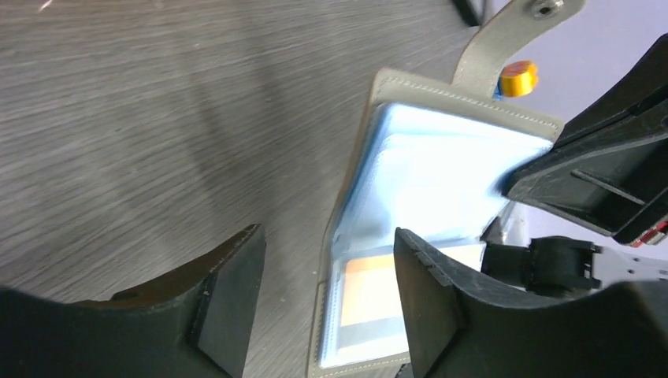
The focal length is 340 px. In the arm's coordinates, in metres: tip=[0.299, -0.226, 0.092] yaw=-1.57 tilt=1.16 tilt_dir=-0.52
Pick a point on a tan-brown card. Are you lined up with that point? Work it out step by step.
Tan-brown card: pixel (366, 295)
Where the gripper would land if it went straight down: (326, 231)
Error right in the picture ≈ 0.030 m
Error up in the picture ≈ -0.033 m
Picture right, in the arm's axes = (cos(yaw), sin(yaw)) = (cos(-1.57), sin(-1.57)) = (0.001, -1.000)
Picture up, in the arm's axes = (-sin(yaw), cos(yaw)) = (1.000, 0.001)
Move = error right × picture right + error up × picture up = 0.030 × (0.001, -1.000) + (-0.033) × (1.000, 0.001) = (-0.033, -0.030) m
Target = tip + move = (0.299, -0.226) + (-0.033, -0.030) = (0.266, -0.256) m
Length of the move = √((-0.033)² + (-0.030)²) = 0.045 m
Lined up (within 0.02 m)? 0.045 ≥ 0.02, so no
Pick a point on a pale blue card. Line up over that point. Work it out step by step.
Pale blue card: pixel (441, 168)
Where the gripper would land if it went straight down: (326, 231)
Error right in the picture ≈ 0.032 m
Error up in the picture ≈ 0.028 m
Picture right, in the arm's axes = (cos(yaw), sin(yaw)) = (cos(-1.57), sin(-1.57)) = (0.001, -1.000)
Picture up, in the arm's axes = (-sin(yaw), cos(yaw)) = (1.000, 0.001)
Move = error right × picture right + error up × picture up = 0.032 × (0.001, -1.000) + 0.028 × (1.000, 0.001) = (0.028, -0.032) m
Target = tip + move = (0.299, -0.226) + (0.028, -0.032) = (0.327, -0.258) m
Length of the move = √(0.028² + (-0.032)²) = 0.043 m
Already lined up (within 0.02 m)? 0.043 ≥ 0.02, so no
